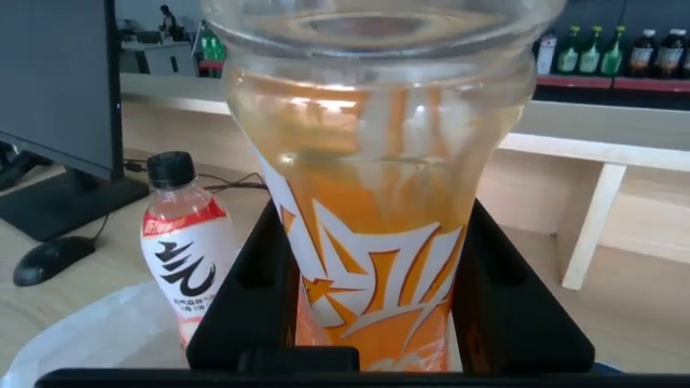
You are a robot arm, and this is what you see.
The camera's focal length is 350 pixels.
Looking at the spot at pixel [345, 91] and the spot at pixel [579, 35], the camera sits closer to the spot at pixel [345, 91].
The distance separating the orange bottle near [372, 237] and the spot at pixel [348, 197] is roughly 0.4 in.
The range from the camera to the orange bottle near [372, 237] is 2.9 in.
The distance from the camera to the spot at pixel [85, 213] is 22.2 in.
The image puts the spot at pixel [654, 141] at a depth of 13.1 in.
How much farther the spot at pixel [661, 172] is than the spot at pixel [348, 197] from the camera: 12.8 in.
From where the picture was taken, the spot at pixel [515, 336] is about 2.6 in away.
